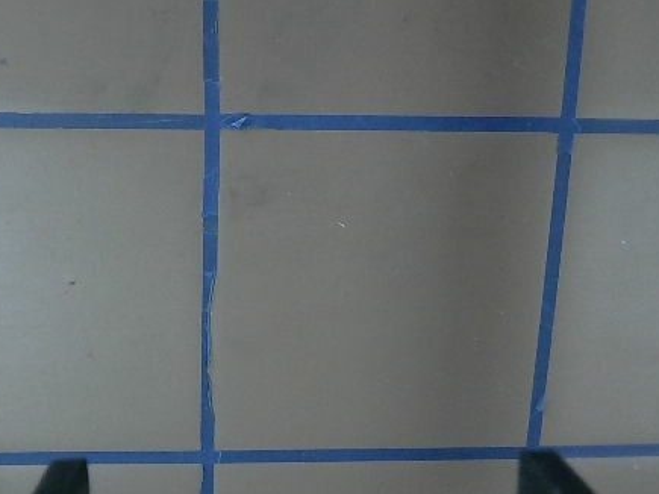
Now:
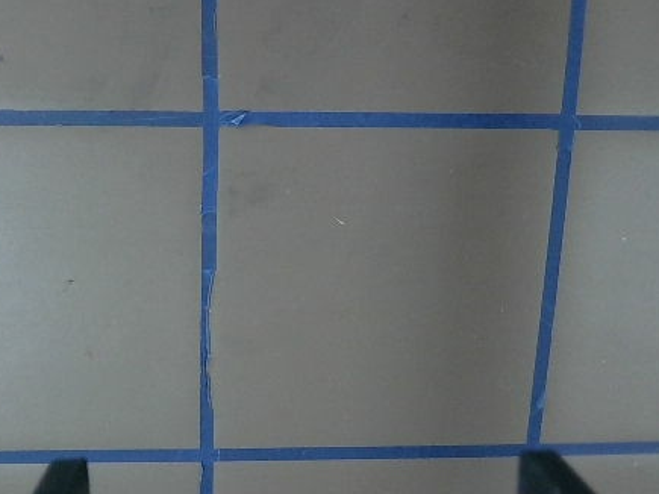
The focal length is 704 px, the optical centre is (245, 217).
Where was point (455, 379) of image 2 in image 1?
[455, 381]
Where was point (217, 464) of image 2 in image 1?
[218, 466]
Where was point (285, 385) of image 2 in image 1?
[286, 387]
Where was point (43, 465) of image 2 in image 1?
[43, 467]
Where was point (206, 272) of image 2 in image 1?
[207, 274]
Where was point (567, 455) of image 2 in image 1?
[567, 457]
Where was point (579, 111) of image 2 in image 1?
[579, 114]
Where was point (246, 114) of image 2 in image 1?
[247, 117]
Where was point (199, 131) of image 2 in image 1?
[200, 134]
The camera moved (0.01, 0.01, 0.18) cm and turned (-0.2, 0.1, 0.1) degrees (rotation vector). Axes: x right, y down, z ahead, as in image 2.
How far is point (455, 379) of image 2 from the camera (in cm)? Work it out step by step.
Match in image 1: (455, 381)
Lens distortion: small
Corrected for the turn = (455, 381) rotated by (0.2, -0.1, -0.1) degrees = (454, 378)
Parallax in x = 454 − 455 = -1 px, too small to triangulate
Depth by eye ≈ 49.8 cm
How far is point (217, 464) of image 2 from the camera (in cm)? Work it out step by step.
Match in image 1: (218, 466)
Lens distortion: small
Corrected for the turn = (218, 466) rotated by (0.2, -0.1, -0.1) degrees = (217, 463)
Parallax in y = 463 − 464 = -1 px, too small to triangulate
Depth by eye ≈ 50.2 cm
